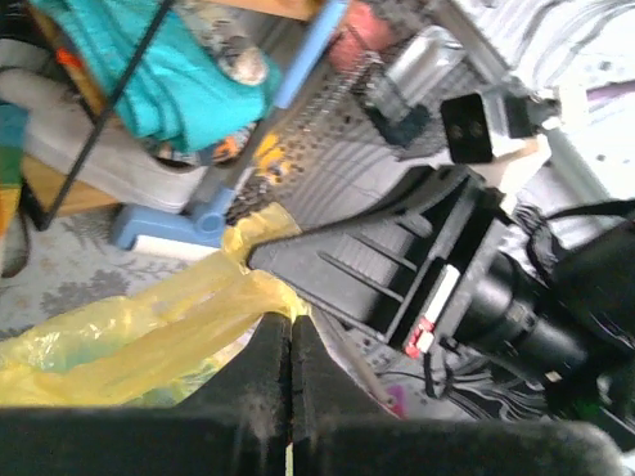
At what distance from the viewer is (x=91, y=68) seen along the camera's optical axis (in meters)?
0.503

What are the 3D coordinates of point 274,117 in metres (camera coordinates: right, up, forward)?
(-0.055, 0.153, 0.646)

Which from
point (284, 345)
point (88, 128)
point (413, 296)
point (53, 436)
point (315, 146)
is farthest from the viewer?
point (315, 146)

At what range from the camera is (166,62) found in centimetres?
52.5

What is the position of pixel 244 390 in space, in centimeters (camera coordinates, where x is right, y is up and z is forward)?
(-1.3, -2.6, 8.4)

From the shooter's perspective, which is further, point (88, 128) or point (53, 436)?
point (88, 128)

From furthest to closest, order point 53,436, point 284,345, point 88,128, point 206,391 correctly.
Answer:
point 88,128, point 284,345, point 206,391, point 53,436

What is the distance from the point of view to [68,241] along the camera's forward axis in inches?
25.19

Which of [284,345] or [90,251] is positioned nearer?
[284,345]

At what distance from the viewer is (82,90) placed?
0.514 meters

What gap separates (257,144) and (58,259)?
29.5cm

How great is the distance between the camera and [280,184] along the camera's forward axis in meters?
1.025

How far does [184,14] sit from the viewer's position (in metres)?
0.595

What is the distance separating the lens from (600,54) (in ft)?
2.206

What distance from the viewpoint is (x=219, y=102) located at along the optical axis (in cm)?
56.2

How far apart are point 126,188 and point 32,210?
11.9cm

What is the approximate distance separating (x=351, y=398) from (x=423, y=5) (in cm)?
79.8

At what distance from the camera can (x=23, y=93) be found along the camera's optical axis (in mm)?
625

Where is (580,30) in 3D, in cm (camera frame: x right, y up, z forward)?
(34.4, 27.1, 68.1)

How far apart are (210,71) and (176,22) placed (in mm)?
74

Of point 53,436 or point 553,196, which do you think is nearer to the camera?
point 53,436

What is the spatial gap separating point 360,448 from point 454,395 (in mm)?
917

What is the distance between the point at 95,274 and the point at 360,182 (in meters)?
0.484
